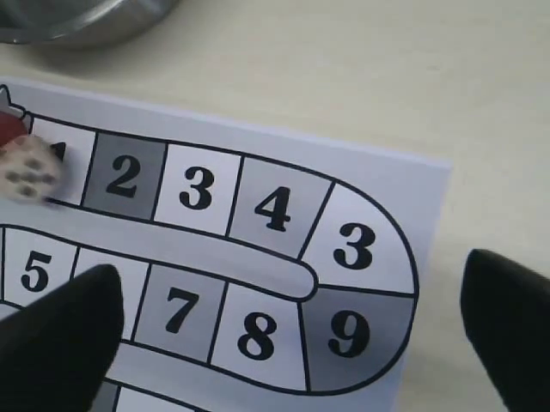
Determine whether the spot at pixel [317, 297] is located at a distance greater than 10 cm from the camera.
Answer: Yep
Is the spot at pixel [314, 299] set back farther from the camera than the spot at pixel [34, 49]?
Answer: Nope
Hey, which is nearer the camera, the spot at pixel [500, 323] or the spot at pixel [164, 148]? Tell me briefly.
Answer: The spot at pixel [500, 323].
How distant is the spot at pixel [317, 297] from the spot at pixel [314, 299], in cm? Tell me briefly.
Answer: Approximately 0.2 cm.
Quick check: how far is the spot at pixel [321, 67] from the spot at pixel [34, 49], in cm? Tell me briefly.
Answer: 18.0 cm
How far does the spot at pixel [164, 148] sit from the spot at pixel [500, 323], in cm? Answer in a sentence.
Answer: They're about 18.6 cm apart.
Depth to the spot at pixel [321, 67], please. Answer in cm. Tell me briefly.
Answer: 22.0 cm or so.
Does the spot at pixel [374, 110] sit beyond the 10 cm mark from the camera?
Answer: Yep
